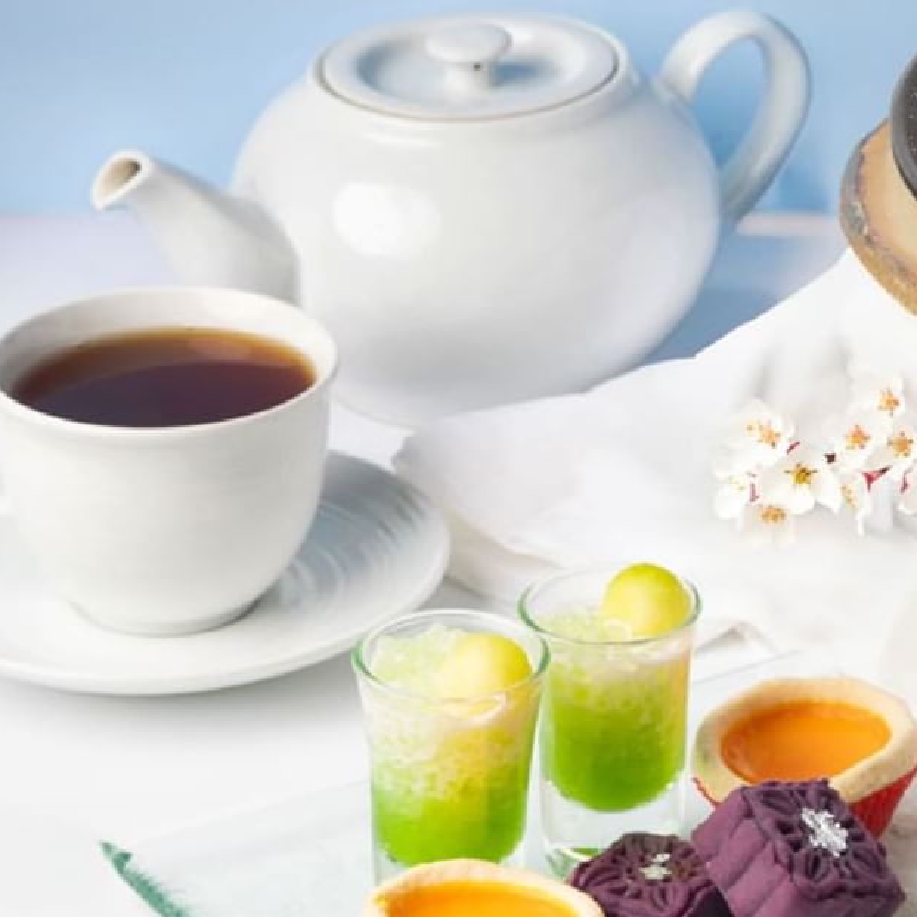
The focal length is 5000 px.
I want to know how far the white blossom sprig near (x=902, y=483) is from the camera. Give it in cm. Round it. 137 cm
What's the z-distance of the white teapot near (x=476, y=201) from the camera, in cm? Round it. 146 cm
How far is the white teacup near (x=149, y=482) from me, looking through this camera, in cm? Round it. 131 cm
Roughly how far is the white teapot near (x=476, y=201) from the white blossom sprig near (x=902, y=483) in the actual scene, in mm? 178 mm
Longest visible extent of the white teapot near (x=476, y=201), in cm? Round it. 20 cm
